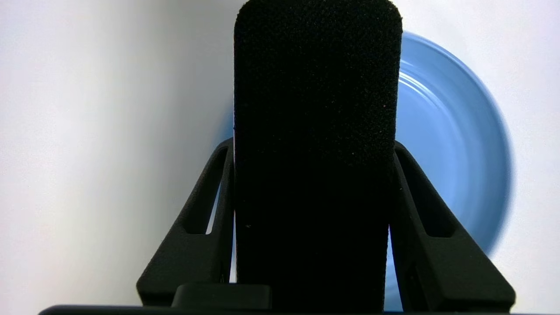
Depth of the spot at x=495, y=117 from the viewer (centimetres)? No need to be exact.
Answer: 19 centimetres
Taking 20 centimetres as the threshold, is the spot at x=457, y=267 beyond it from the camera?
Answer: no
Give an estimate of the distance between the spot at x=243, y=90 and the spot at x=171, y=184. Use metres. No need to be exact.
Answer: 0.14 metres
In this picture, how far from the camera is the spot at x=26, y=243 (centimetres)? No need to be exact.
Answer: 20 centimetres
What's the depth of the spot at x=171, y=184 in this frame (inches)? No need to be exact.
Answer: 8 inches
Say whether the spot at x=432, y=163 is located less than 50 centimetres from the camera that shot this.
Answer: yes
